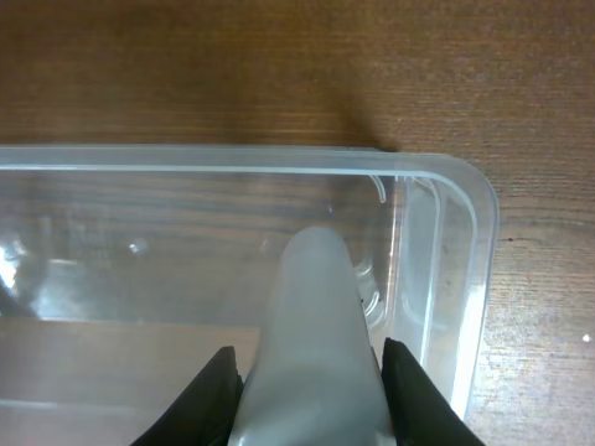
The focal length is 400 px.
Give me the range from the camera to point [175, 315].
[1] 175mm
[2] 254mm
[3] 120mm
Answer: 2
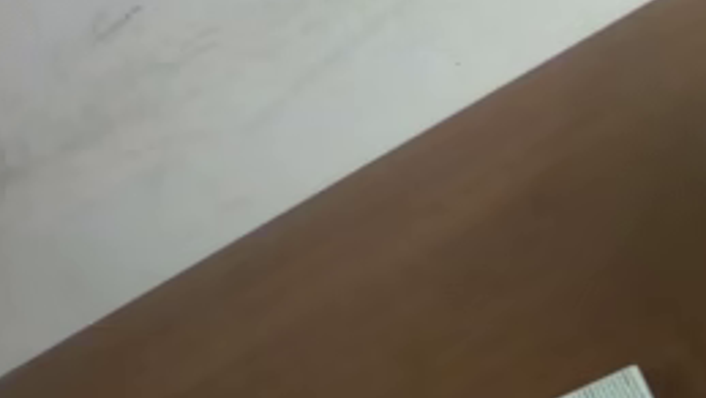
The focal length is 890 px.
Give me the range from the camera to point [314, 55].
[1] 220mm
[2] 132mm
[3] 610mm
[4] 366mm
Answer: 3
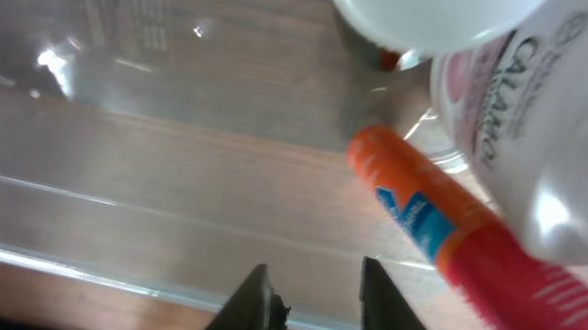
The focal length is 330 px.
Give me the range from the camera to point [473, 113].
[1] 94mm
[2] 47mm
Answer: 1
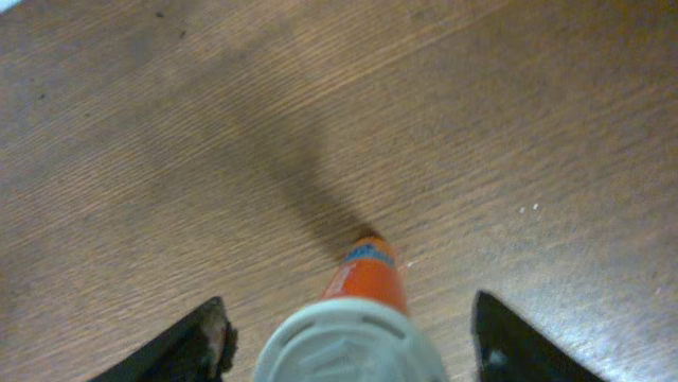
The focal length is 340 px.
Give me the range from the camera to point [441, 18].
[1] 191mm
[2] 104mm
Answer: 1
